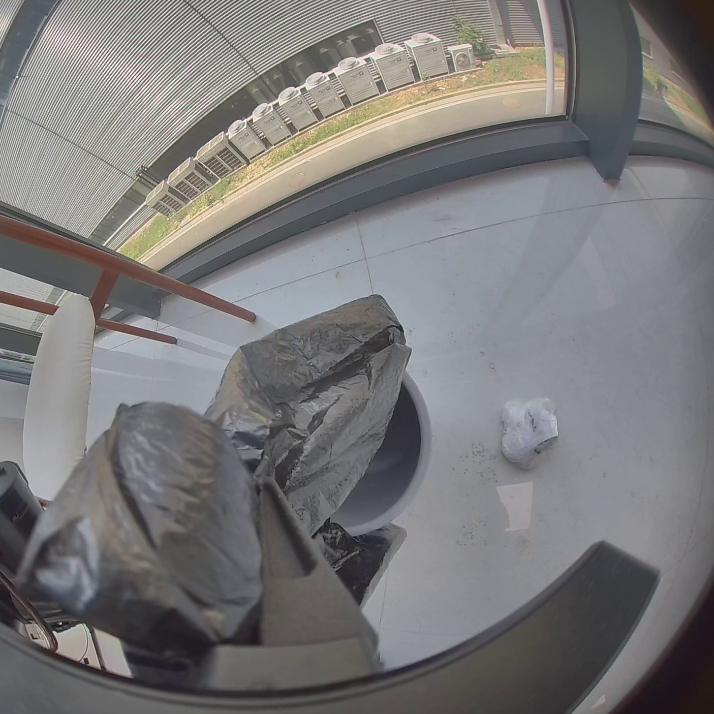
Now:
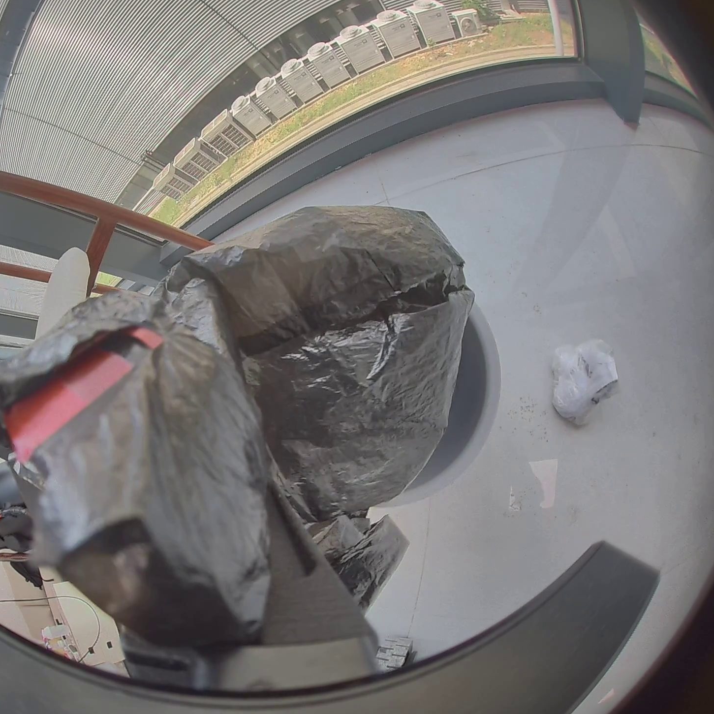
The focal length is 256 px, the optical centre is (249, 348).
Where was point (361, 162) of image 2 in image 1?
[345, 219]
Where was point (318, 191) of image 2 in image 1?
[304, 243]
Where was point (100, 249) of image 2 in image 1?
[102, 297]
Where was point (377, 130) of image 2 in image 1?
[362, 191]
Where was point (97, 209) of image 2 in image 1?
[103, 262]
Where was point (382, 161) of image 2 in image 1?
[364, 220]
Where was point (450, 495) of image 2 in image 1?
[407, 525]
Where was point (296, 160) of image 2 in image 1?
[286, 212]
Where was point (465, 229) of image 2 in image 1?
[433, 292]
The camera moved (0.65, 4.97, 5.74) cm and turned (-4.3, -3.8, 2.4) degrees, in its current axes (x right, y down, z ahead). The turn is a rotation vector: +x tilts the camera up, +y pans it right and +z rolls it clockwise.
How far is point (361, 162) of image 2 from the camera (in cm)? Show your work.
Same point in image 1: (345, 219)
Lens distortion: too large to triangulate
Depth by eye ≈ 47.0 cm
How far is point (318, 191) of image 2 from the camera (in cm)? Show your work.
Same point in image 1: (304, 243)
Lens distortion: too large to triangulate
Depth by eye ≈ 54.3 cm
